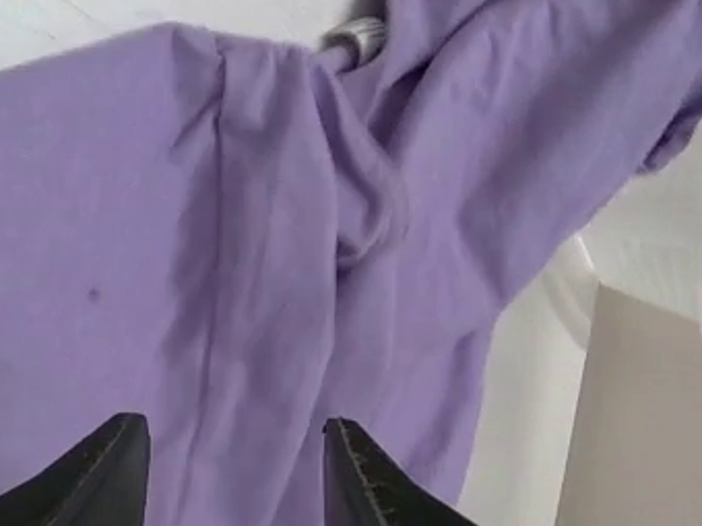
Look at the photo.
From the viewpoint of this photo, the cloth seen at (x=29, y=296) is 19.0 centimetres away.
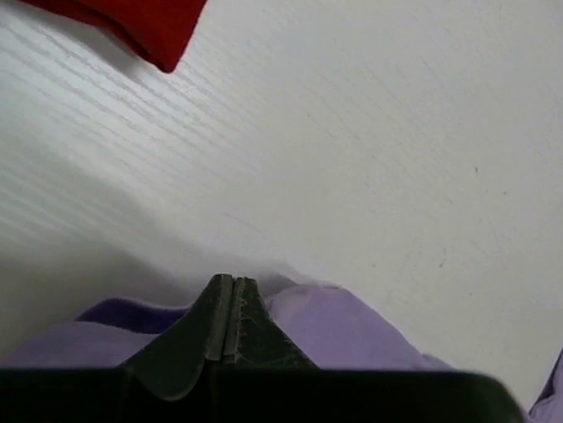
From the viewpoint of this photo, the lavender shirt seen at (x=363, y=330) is 26.7 centimetres away.
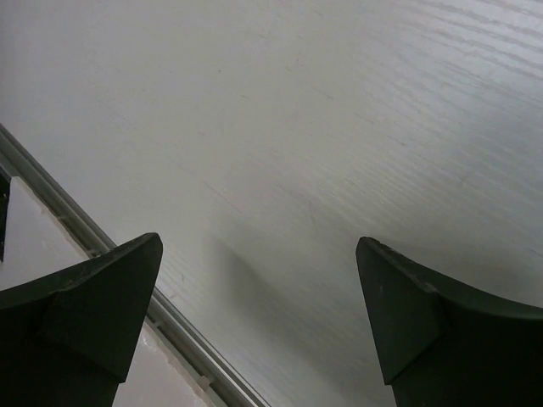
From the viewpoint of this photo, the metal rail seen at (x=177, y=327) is 23.2 centimetres away.
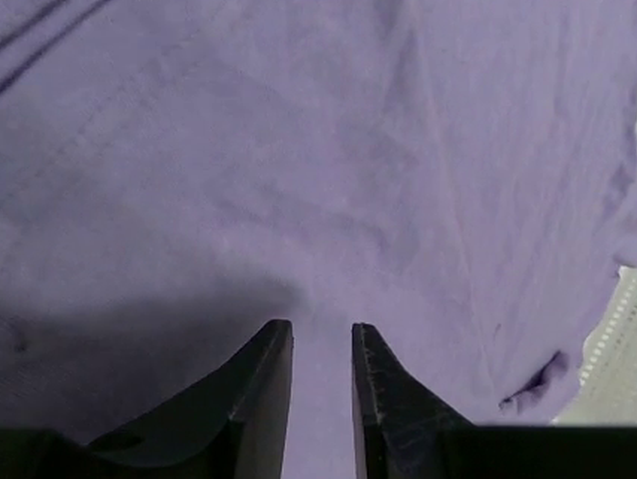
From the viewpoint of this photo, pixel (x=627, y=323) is 66.3 centimetres away.
